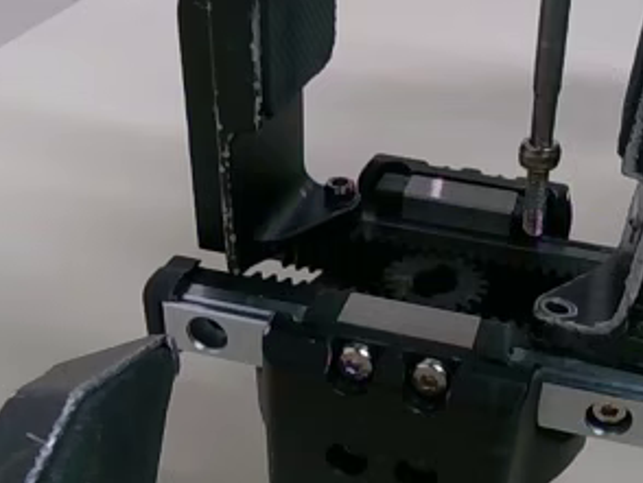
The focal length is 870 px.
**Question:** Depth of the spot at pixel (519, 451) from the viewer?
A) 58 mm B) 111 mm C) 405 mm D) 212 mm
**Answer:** B)

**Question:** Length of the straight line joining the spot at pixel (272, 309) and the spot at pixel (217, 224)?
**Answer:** 15 mm.

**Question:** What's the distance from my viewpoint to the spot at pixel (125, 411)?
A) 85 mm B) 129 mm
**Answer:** A)

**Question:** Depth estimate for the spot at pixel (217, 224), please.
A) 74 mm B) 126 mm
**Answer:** B)

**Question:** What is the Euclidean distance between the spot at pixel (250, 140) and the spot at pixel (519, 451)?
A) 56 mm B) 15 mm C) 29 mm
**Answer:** A)

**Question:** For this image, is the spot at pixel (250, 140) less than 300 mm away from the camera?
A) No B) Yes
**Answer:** B)

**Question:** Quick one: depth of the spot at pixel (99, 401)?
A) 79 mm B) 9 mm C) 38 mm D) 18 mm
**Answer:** A)

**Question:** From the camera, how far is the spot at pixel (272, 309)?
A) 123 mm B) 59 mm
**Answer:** A)

